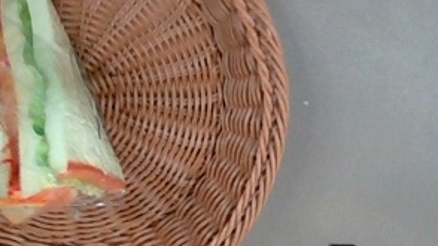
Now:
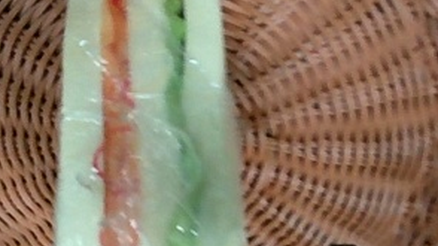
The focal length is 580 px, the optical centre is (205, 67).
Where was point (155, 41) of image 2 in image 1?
[17, 33]
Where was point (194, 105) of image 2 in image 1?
[41, 55]
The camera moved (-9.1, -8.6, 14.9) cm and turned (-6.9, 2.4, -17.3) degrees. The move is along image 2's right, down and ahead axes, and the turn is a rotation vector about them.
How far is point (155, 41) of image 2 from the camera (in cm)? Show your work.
Same point in image 1: (17, 33)
Lens distortion: small
With the camera's turn undone = (17, 33) rotated by (6.9, -2.4, 17.3) degrees = (16, -98)
Disparity in x = 16 - 155 = -139 px
Pixels from centre = 16 - 205 = -189 px
Depth = (focal length · move right - pixels from centre · move ahead) / disparity = (580 · (-9.1) - (-189) · 14.9) / (-139) = (-5278 - (-2816.1)) / (-139) = -2461.9 / (-139) = 17.7 cm
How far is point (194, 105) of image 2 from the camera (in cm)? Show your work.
Same point in image 1: (41, 55)
Lens distortion: small
With the camera's turn undone = (41, 55) rotated by (6.9, -2.4, 17.3) degrees = (34, -69)
Disparity in y = -69 - 105 = -174 px
Pixels from centre = -69 - 67 = -136 px
Depth = (focal length · move down - pixels from centre · move ahead) / disparity = (580 · (-8.6) - (-136) · 14.9) / (-174) = (-4988 - (-2026.4)) / (-174) = -2961.6 / (-174) = 17.0 cm
